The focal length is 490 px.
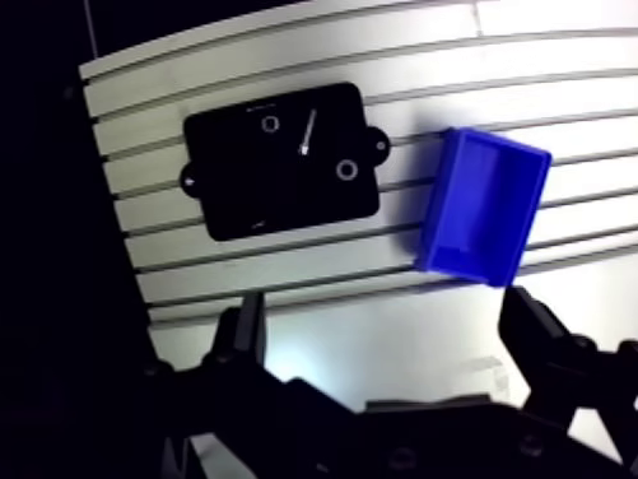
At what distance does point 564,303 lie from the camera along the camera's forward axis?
0.572 meters

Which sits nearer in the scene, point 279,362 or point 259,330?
point 259,330

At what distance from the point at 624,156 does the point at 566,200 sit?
10.2cm

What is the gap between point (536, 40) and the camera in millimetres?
486

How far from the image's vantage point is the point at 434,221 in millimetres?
497

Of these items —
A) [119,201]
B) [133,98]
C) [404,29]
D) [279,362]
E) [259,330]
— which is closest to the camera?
[259,330]

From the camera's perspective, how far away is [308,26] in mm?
499

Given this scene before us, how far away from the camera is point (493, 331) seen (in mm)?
585

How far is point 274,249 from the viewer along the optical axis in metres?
0.582

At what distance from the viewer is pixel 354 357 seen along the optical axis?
1.992 feet

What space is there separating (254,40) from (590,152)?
1.362 feet

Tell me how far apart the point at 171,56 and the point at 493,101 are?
0.371 metres

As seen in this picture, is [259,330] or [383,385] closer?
[259,330]

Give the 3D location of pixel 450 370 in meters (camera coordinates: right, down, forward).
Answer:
(0.171, 0.169, 0.605)

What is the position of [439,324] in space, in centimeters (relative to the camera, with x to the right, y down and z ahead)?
(15.0, 10.4, 58.6)

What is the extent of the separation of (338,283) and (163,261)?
8.64 inches

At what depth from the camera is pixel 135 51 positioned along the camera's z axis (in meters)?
0.516
